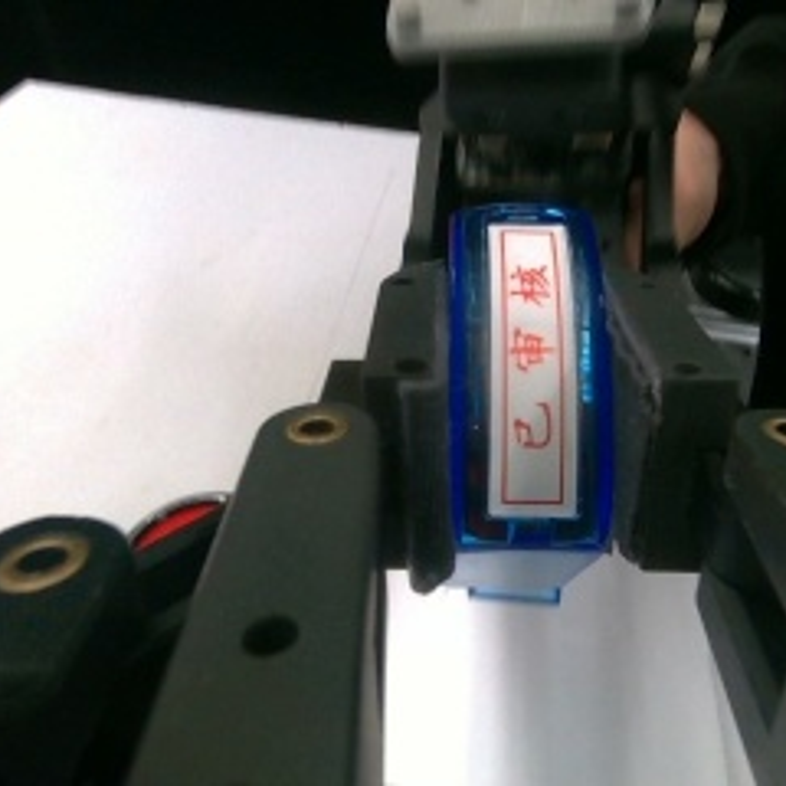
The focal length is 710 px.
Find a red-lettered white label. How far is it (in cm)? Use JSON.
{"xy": [532, 440], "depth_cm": 9.9}
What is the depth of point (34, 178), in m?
0.460
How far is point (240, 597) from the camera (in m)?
0.057
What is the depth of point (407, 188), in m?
0.493
